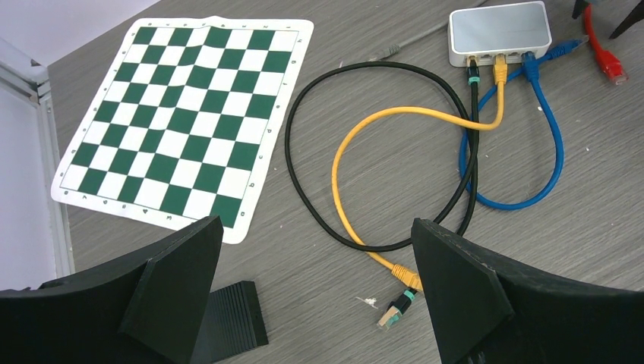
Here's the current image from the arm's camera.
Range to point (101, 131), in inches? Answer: approximately 19.3 in
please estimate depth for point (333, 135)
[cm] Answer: approximately 40.0 cm
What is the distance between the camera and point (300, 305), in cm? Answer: approximately 34.1 cm
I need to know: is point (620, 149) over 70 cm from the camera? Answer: no
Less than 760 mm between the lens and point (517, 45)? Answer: yes
